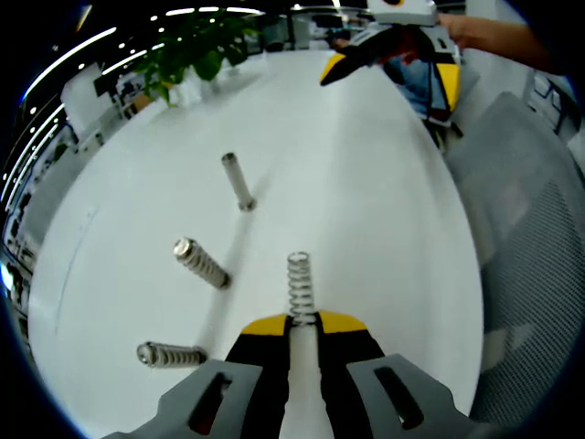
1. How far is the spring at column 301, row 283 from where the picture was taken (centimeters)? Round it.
Approx. 13 cm
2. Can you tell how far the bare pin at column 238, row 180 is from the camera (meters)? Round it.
Approx. 0.15 m
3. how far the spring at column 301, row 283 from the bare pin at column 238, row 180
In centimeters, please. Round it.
Approx. 9 cm
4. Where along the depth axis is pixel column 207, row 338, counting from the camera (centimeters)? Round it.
Approx. 11 cm
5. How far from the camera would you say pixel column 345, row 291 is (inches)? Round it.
Approx. 5 in
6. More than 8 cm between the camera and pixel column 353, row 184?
Yes
